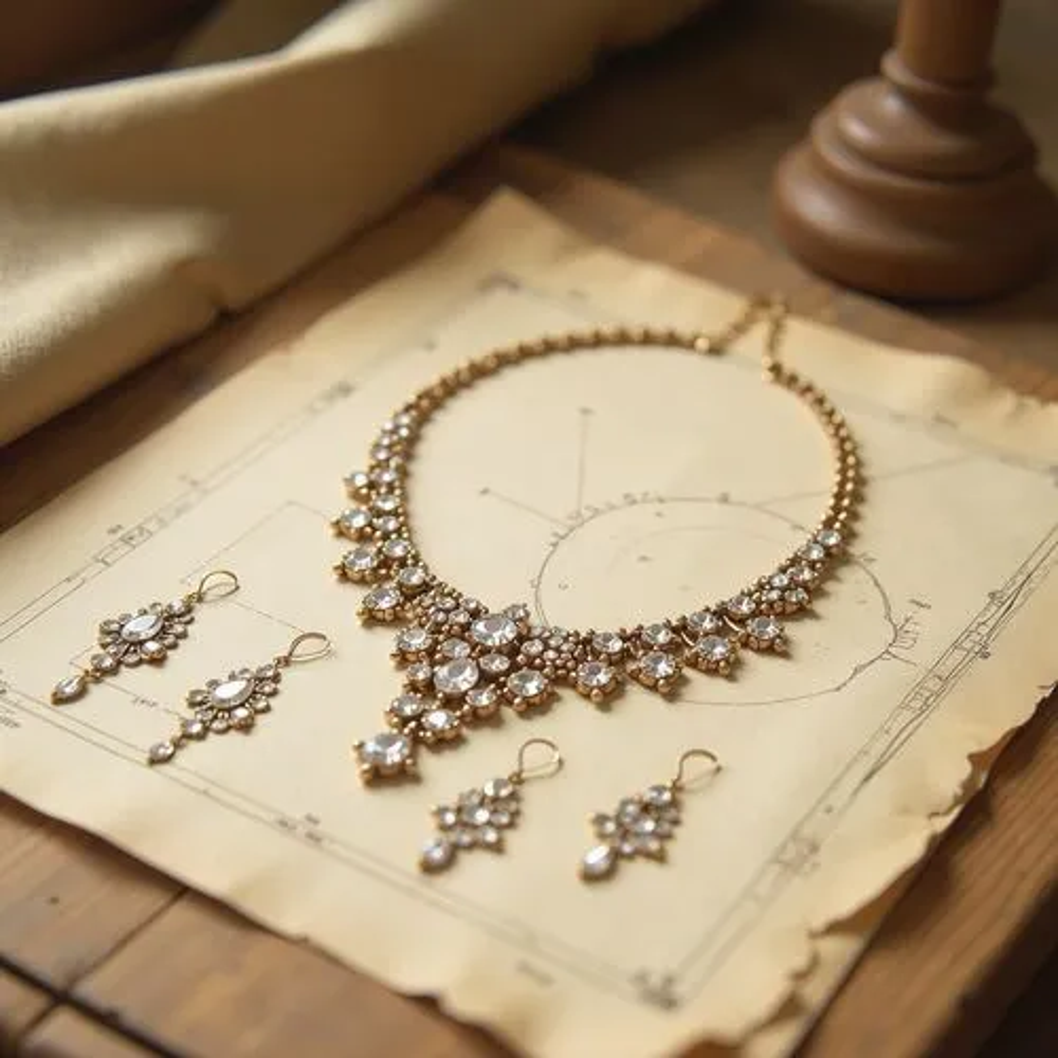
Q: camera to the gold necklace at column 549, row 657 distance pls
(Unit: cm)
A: roughly 69.2 cm
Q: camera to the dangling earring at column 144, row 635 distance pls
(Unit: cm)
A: roughly 69.9 cm
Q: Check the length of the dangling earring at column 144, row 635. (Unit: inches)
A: roughly 2.4 in
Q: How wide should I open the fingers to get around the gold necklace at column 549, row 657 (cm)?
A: roughly 13.6 cm
